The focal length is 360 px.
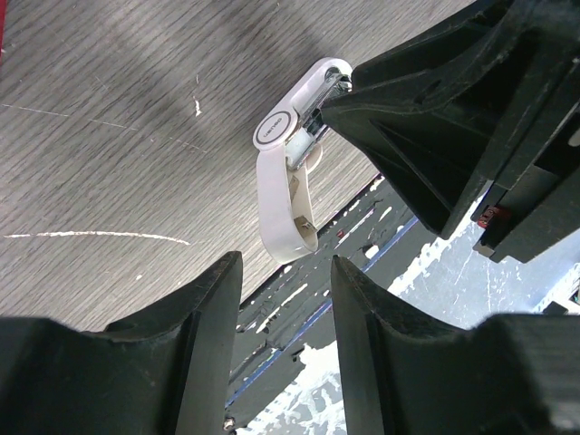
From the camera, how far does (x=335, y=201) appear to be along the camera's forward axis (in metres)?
0.237

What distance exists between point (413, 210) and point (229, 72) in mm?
104

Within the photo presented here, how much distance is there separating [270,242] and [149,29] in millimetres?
98

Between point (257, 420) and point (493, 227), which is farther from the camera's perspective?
point (257, 420)

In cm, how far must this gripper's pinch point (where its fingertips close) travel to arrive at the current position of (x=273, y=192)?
2.9

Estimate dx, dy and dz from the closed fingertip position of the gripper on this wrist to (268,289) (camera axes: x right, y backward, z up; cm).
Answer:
(-1.3, -9.3, -3.1)

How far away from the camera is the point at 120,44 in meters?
0.139

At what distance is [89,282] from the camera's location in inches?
6.90

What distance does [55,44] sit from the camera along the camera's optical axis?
129 millimetres

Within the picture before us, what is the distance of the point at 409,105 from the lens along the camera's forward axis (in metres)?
0.105

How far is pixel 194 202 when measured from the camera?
0.185 meters

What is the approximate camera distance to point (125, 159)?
15.9 centimetres

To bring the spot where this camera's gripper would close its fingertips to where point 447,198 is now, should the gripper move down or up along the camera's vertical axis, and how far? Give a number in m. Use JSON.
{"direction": "up", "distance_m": 0.024}

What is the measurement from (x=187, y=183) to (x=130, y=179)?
0.088ft

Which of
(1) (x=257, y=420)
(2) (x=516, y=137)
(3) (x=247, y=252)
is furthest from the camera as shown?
(1) (x=257, y=420)

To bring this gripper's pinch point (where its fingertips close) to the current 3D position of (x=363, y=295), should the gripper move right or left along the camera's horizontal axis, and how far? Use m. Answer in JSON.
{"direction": "right", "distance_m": 0.022}

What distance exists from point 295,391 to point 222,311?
0.243 metres

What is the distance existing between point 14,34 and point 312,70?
0.123 m

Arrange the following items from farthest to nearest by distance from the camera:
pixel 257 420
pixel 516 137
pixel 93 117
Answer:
1. pixel 257 420
2. pixel 93 117
3. pixel 516 137

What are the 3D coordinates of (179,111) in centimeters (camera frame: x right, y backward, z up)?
(-5.0, -16.1, 4.9)

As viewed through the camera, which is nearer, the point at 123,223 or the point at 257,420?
the point at 123,223

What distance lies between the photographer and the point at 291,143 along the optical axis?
6.67 inches

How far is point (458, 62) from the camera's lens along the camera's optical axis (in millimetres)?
91

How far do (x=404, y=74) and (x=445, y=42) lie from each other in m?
0.025

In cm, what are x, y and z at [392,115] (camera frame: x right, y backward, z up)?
(3.7, -13.0, 3.8)

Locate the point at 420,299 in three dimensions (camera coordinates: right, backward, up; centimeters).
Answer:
(13.0, -35.2, -8.0)

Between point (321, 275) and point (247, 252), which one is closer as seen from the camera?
point (247, 252)
